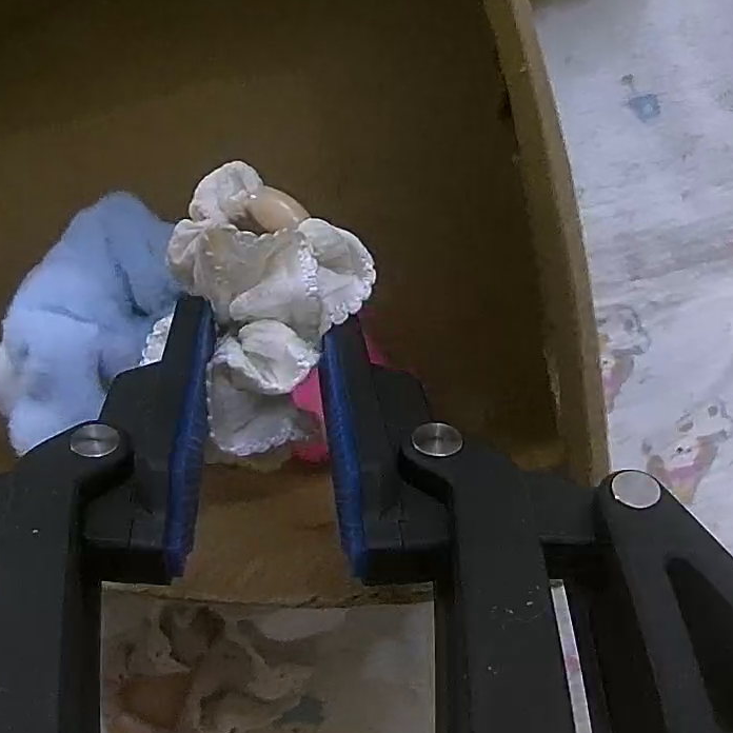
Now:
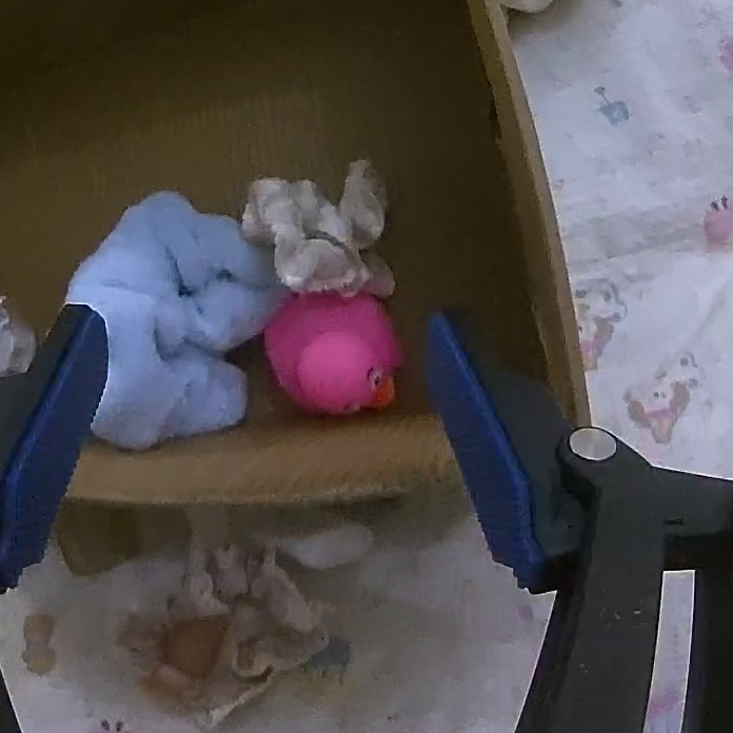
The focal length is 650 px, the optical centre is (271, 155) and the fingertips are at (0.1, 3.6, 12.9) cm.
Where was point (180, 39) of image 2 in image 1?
[148, 9]
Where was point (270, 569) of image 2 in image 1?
[230, 635]
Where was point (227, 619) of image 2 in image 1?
[189, 677]
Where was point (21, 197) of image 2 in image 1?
out of view
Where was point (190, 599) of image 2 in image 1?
[146, 657]
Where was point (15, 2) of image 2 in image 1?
out of view
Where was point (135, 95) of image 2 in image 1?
[96, 74]
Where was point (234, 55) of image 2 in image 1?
[207, 28]
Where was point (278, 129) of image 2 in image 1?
[258, 116]
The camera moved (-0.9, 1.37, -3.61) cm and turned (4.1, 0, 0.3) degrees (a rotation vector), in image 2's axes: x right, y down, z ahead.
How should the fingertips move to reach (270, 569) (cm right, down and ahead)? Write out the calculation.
Same point in image 1: (230, 635)
Lens distortion: too large to triangulate
Depth by eye ~ 16.5 cm
Right of the camera ~ 0.0 cm
Down from the camera ~ 12.3 cm
From the fingertips = (right, down, depth) - fingertips = (0.0, 12.3, 16.5) - (0.1, 3.6, 12.9) = (-0.1, 8.7, 3.6) cm
If I closed now, would that point be between the fingertips? no
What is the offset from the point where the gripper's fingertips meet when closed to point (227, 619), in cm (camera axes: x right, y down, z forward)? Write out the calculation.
Same point in image 1: (189, 677)
Lens distortion: too large to triangulate
Depth by eye ~ 17.3 cm
Right of the camera ~ -1.4 cm
Down from the camera ~ 15.2 cm
From the fingertips = (right, down, depth) - fingertips = (-1.4, 15.2, 17.3) - (0.1, 3.6, 12.9) = (-1.5, 11.6, 4.4) cm
If I closed now, would that point be between the fingertips? no
